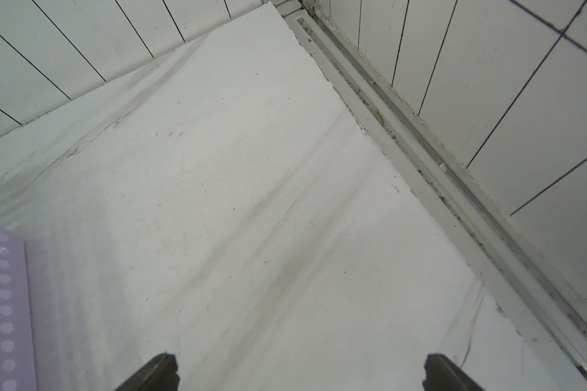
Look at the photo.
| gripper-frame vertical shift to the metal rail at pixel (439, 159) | up: 0.020 m |
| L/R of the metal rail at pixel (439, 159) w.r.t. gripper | right |
